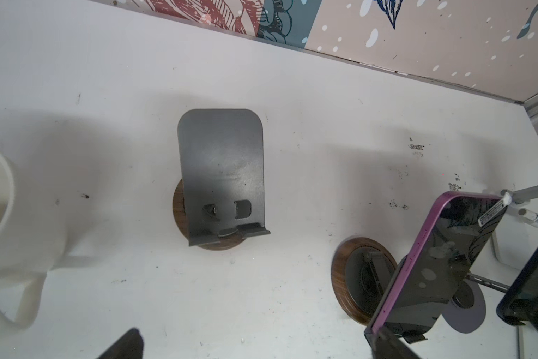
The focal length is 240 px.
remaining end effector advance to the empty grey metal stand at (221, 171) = 13 cm.
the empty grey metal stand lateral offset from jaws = Left 3 cm.
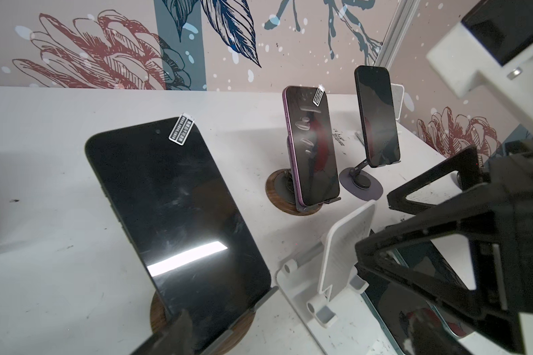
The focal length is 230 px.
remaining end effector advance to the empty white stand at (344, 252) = 9 cm.
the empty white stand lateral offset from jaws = Right 4 cm.
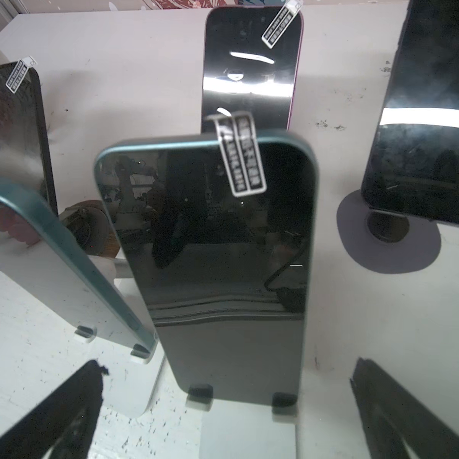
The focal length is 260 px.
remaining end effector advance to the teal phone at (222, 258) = 2 cm.
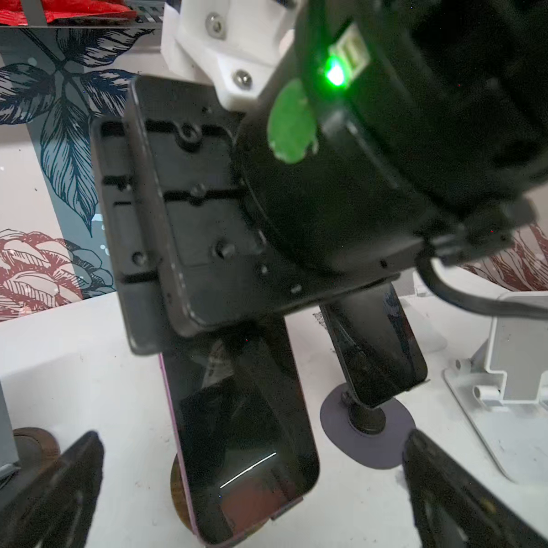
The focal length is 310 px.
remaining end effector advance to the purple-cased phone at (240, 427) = 4 cm.
